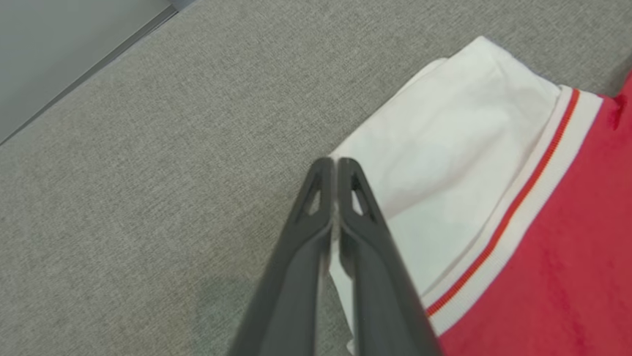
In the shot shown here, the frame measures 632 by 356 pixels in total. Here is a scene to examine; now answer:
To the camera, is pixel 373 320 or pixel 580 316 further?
pixel 580 316

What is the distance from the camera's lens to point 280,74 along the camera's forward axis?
7.65 inches

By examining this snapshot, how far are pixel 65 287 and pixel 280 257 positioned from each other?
17.1 cm

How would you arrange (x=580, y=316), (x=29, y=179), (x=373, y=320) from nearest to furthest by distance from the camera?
(x=373, y=320) < (x=580, y=316) < (x=29, y=179)

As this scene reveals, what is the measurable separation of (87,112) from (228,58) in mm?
93

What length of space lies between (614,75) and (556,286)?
0.112 metres

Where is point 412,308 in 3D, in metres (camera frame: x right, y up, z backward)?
(0.017, -0.023, -0.065)

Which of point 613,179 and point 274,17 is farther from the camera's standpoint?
point 274,17

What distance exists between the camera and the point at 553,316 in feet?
0.520

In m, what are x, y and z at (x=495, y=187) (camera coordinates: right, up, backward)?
(0.083, -0.004, -0.164)

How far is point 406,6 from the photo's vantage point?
193 millimetres

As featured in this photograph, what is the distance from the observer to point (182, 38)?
0.711 feet

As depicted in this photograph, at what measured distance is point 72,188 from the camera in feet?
0.658

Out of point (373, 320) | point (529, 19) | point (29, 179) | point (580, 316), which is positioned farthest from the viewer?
point (29, 179)

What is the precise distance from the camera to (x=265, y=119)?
19.0cm

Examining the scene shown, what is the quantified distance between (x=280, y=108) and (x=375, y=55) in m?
0.059

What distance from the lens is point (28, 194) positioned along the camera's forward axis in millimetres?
206

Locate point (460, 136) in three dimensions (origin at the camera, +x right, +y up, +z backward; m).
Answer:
(0.066, 0.019, -0.162)

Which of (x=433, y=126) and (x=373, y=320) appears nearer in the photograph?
(x=373, y=320)

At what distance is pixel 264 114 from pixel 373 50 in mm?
69

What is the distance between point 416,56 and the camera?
18.6cm

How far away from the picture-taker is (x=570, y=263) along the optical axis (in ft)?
0.525

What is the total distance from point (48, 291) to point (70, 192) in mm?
52
